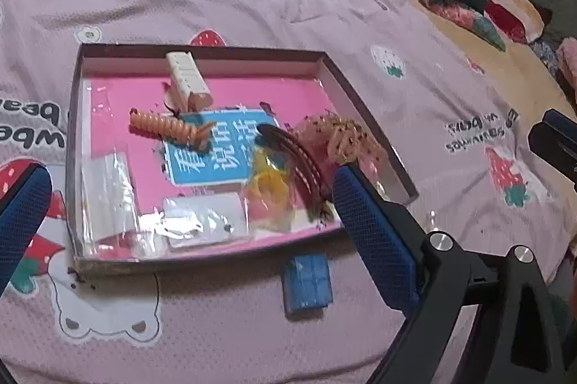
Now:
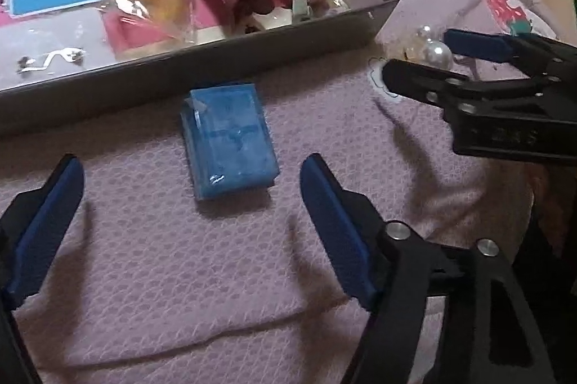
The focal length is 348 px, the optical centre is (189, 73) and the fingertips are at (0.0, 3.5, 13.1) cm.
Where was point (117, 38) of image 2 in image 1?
[249, 216]
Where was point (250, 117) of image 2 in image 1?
[323, 272]
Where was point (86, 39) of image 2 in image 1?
[232, 216]
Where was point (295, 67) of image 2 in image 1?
[346, 238]
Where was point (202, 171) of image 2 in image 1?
[295, 300]
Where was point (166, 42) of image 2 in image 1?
[277, 221]
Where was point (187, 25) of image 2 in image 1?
[290, 210]
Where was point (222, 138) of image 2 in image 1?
[308, 283]
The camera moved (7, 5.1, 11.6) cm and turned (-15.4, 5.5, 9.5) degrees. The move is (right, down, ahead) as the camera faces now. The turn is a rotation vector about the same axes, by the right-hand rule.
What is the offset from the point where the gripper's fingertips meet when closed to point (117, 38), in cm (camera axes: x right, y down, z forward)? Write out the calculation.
Same point in image 1: (249, 216)
Lens distortion: too large to triangulate
Estimated depth ≈ 16.8 cm
Right of the camera = (x − centre x) × depth / focal length = (117 − 189) × 16.8 / 348 = -3.5 cm
Down from the camera = (y − centre y) × depth / focal length = (38 − 73) × 16.8 / 348 = -1.7 cm
From the fingertips = (right, down, depth) − fingertips = (-3.5, -1.7, 16.8) − (0.0, 3.5, 13.1) = (-3.5, -5.2, 3.7) cm
If I closed now, would that point be between the fingertips? no
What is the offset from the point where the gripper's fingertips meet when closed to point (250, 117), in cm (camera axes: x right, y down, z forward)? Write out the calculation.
Same point in image 1: (323, 272)
Lens distortion: too large to triangulate
Estimated depth ≈ 13.3 cm
Right of the camera = (x − centre x) × depth / focal length = (250 − 189) × 13.3 / 348 = 2.3 cm
Down from the camera = (y − centre y) × depth / focal length = (117 − 73) × 13.3 / 348 = 1.7 cm
From the fingertips = (right, down, depth) − fingertips = (2.3, 1.7, 13.3) − (0.0, 3.5, 13.1) = (2.3, -1.8, 0.2) cm
If I closed now, would that point be between the fingertips? maybe
